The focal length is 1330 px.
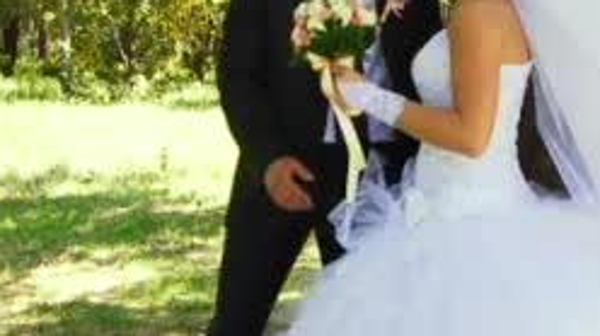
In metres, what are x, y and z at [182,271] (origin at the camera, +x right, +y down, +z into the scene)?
(-0.99, 0.88, 11.30)

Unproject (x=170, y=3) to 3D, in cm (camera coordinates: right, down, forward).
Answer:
(-342, -436, 3522)

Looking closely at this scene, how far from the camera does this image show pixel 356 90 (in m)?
3.99

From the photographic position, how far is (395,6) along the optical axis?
4.33 meters

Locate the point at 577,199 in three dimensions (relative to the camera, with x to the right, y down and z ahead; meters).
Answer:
(0.84, 0.09, 3.99)

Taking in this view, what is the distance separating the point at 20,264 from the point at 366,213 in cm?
795

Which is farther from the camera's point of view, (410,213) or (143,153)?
(143,153)

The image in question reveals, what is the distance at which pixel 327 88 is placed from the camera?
4073 mm

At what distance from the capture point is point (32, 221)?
44.4 feet

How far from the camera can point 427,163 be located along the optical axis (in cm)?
406

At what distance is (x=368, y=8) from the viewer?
13.5ft

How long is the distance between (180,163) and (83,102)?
1195 centimetres

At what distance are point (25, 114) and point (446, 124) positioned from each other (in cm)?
2224

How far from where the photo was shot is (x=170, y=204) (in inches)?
581

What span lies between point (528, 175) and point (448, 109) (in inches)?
29.7

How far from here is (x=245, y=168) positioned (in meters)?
5.04

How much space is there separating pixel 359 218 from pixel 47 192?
11.6 meters

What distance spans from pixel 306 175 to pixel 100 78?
3086cm

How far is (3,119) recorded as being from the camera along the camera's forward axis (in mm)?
24343

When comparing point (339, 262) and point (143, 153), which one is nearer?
point (339, 262)
